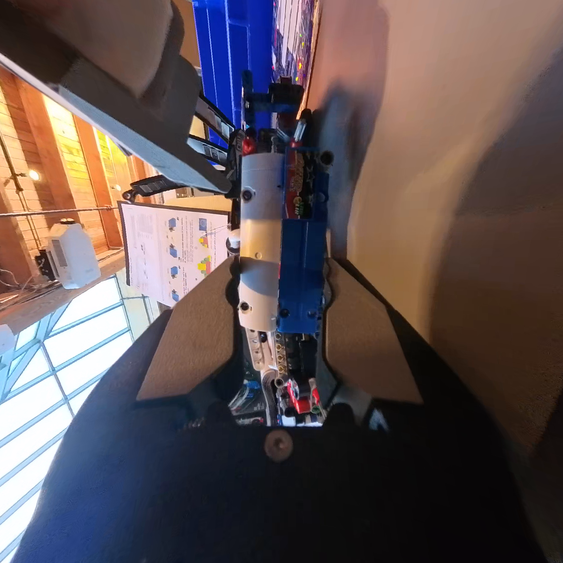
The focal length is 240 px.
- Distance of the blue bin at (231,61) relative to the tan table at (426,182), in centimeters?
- I get 31.5 cm.
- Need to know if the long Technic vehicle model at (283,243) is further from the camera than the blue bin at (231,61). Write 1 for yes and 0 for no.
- 0
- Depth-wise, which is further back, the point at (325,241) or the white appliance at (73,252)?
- The farther one is the white appliance at (73,252).
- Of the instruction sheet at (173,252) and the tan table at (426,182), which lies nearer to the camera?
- Going with the tan table.
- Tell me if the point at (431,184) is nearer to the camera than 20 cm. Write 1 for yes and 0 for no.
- 1
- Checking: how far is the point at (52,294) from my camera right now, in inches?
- It's roughly 109.0 in from the lens.
